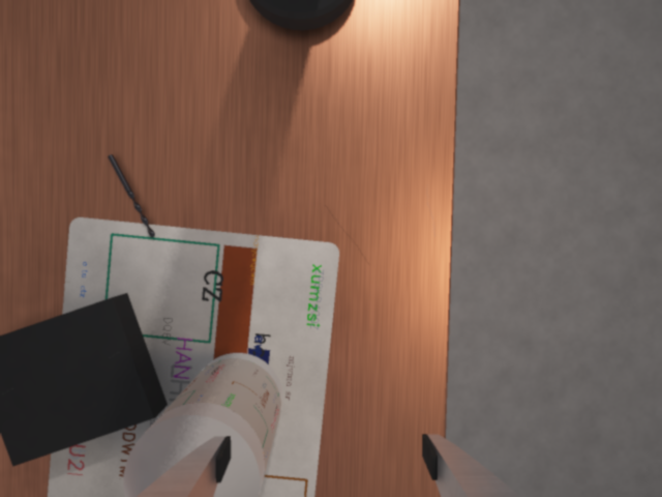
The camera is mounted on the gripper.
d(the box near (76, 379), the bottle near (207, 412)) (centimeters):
14
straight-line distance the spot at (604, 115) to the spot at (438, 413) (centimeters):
108
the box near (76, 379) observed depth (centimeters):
32
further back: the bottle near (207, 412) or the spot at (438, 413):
spot at (438, 413)
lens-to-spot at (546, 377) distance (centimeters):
115
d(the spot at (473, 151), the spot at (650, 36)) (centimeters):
52
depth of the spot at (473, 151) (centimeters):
113
